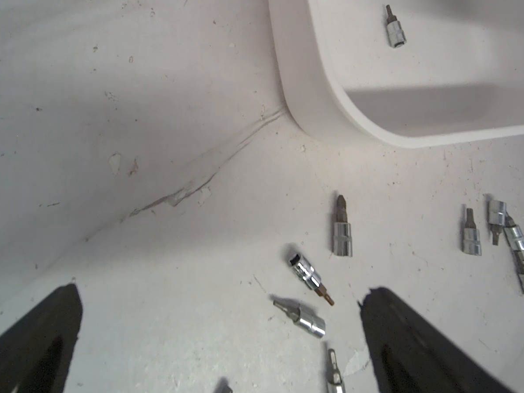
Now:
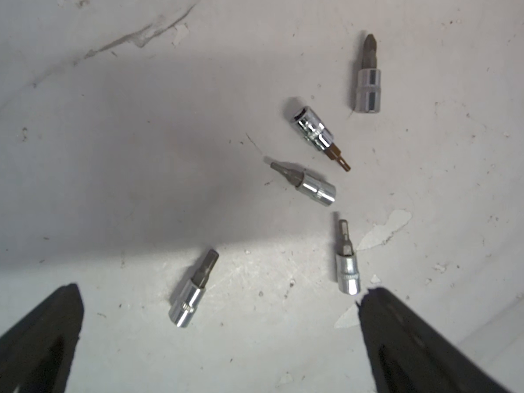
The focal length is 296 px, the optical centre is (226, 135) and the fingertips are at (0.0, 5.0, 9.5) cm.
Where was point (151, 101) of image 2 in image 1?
[180, 250]
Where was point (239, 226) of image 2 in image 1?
[248, 358]
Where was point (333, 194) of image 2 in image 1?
[323, 328]
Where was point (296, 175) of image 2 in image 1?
[293, 311]
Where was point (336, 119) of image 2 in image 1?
[321, 260]
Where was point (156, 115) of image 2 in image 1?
[183, 261]
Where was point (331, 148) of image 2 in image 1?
[320, 287]
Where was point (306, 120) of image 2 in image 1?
[300, 265]
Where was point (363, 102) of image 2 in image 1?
[339, 248]
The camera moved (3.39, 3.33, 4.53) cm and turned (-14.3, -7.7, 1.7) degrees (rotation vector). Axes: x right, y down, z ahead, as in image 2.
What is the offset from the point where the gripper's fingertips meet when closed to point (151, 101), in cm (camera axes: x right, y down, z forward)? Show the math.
Match in image 1: (180, 250)
Lens distortion: small
With the camera's turn undone = (180, 250) rotated by (14.3, 7.7, -1.7) degrees = (224, 171)
Shift in x = 224 - 151 = 73 px
Pixels from centre = 224 - 226 = -2 px
Depth = (focal length * move right - pixels from centre * move ahead) / shift = (296 * 3.39 - (-2) * 4.53) / 73 = (1003.44 - (-9.06)) / 73 = 1012.5 / 73 = 13.9 cm
Right of the camera = (x - centre x) * depth / focal length = (151 - 226) * 13.9 / 296 = -3.5 cm
Down from the camera = (y - centre y) * depth / focal length = (101 - 135) * 13.9 / 296 = -1.6 cm
From the fingertips = (right, down, depth) - fingertips = (-3.5, -1.6, 13.9) - (0.0, 5.0, 9.5) = (-3.5, -6.6, 4.4) cm
Between the fingers? no
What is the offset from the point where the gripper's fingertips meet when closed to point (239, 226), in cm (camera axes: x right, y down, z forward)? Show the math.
Match in image 1: (248, 358)
Lens distortion: small
With the camera's turn undone = (248, 358) rotated by (14.3, 7.7, -1.7) degrees = (288, 260)
Shift in x = 288 - 239 = 49 px
Pixels from centre = 288 - 226 = 62 px
Depth = (focal length * move right - pixels from centre * move ahead) / shift = (296 * 3.39 - 62 * 4.53) / 49 = (1003.44 - 280.86) / 49 = 722.58 / 49 = 14.7 cm
Right of the camera ≈ 0.7 cm
Down from the camera ≈ 4.2 cm
From the fingertips = (right, down, depth) - fingertips = (0.7, 4.2, 14.7) - (0.0, 5.0, 9.5) = (0.7, -0.8, 5.2) cm
Between the fingers? no
